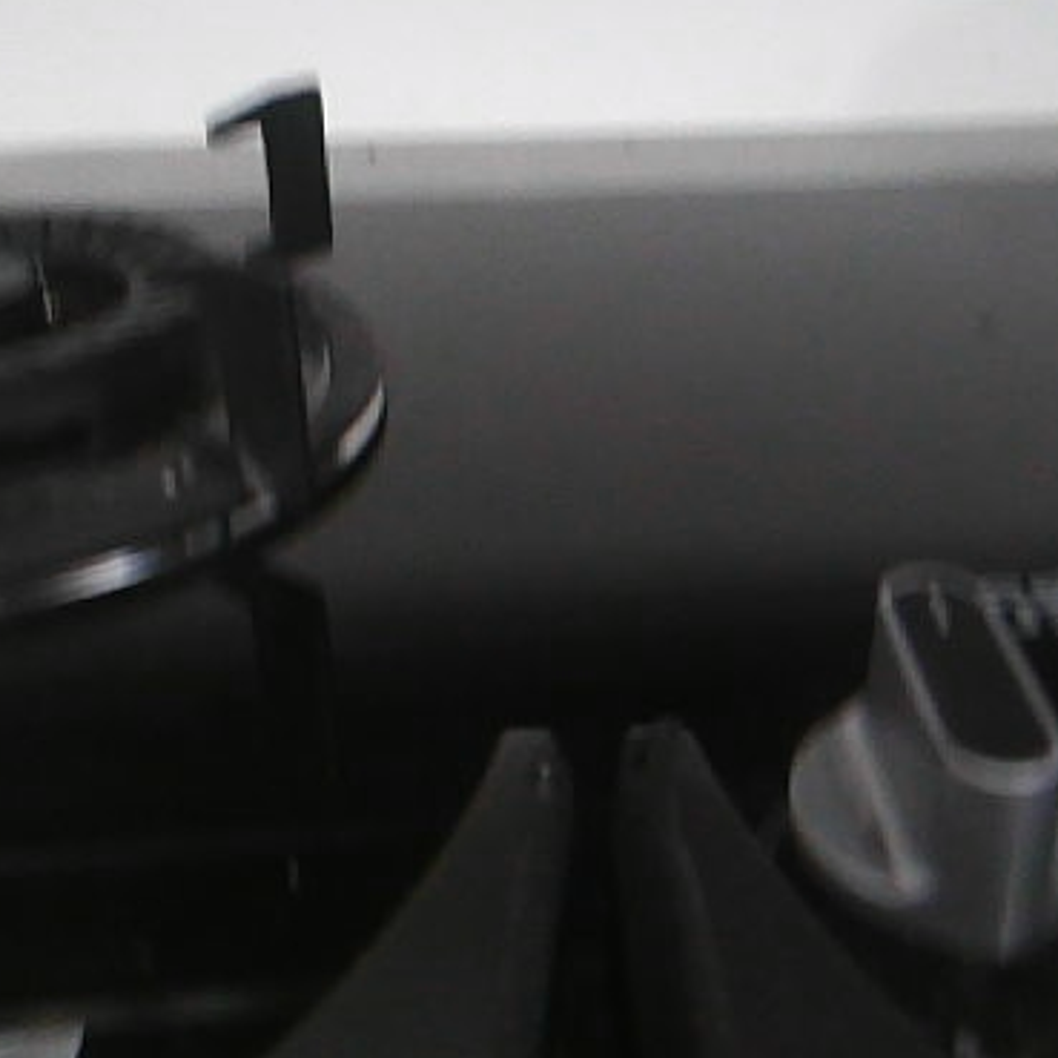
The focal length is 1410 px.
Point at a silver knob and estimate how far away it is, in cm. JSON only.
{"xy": [950, 815], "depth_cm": 16.7}
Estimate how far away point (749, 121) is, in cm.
58.5
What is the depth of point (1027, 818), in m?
0.163
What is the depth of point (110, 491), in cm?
28.1
